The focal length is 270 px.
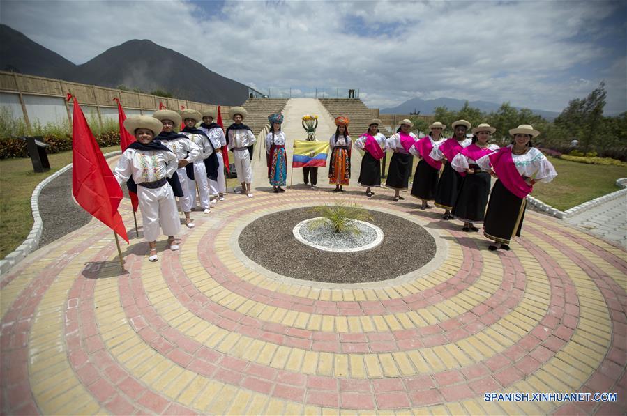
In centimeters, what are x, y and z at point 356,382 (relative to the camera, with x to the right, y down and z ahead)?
(36, 146, 225)

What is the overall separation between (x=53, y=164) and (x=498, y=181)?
15782mm

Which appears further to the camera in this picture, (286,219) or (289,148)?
(289,148)

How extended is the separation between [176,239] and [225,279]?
1.79 meters

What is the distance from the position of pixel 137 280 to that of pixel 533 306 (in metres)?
5.09

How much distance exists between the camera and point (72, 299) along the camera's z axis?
3205mm

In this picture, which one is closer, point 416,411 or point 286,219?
point 416,411

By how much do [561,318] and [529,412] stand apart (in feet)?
5.29

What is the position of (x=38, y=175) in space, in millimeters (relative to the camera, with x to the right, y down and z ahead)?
(-9767, -1165, 9516)

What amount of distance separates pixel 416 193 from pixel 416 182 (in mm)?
297

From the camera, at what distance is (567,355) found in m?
2.58

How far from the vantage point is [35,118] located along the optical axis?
47.6 ft

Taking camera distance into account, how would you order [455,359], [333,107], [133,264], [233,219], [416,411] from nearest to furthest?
[416,411] < [455,359] < [133,264] < [233,219] < [333,107]

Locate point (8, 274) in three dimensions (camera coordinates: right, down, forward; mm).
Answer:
(-4285, 929, 3756)

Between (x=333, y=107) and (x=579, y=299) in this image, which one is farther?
(x=333, y=107)

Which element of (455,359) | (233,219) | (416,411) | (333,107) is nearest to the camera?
(416,411)

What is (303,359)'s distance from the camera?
246 centimetres

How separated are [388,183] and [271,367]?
20.8 ft

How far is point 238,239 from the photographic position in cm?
500

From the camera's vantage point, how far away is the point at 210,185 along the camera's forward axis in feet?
23.2

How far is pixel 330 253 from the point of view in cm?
445

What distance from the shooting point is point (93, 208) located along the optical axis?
135 inches

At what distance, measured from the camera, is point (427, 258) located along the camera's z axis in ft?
14.4
